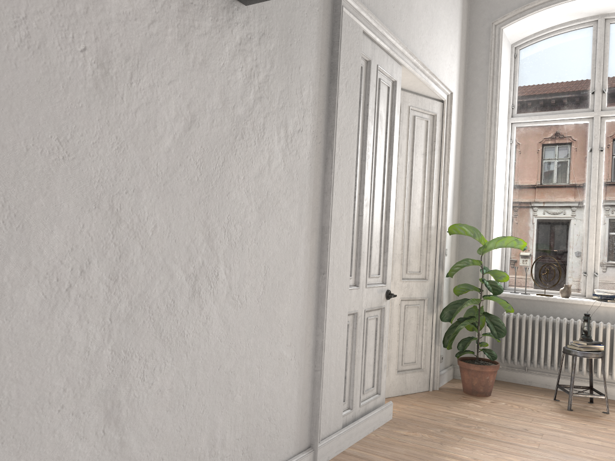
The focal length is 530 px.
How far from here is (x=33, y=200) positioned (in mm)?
1655

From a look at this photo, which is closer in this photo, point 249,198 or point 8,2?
point 8,2

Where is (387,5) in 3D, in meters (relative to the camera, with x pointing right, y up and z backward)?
(0.59, 1.69, -3.92)

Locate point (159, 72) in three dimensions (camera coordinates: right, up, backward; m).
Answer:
(-0.58, 0.63, -2.07)

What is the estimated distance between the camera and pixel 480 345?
533 centimetres

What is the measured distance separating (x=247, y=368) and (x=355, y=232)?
4.66ft

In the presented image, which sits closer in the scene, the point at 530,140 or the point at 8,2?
the point at 8,2

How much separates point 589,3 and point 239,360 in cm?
511

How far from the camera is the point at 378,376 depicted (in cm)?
413

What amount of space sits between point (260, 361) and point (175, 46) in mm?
1550

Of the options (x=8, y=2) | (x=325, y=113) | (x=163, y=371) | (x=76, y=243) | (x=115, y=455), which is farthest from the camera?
(x=325, y=113)

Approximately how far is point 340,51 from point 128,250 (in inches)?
78.1

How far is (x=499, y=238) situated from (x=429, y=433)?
2044mm

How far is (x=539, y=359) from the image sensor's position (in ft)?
18.2

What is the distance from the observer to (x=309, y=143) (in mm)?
3053

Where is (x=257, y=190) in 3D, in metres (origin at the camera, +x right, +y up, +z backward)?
(-0.25, 0.22, -2.64)

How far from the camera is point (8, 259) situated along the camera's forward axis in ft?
5.23

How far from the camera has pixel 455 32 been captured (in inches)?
213

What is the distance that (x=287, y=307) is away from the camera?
2.91 metres

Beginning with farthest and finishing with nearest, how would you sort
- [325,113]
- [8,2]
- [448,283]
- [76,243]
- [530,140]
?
[530,140]
[448,283]
[325,113]
[76,243]
[8,2]

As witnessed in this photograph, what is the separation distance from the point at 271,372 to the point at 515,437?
2213 mm

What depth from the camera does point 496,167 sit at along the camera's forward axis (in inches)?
221

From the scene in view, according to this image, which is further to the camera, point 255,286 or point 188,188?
point 255,286
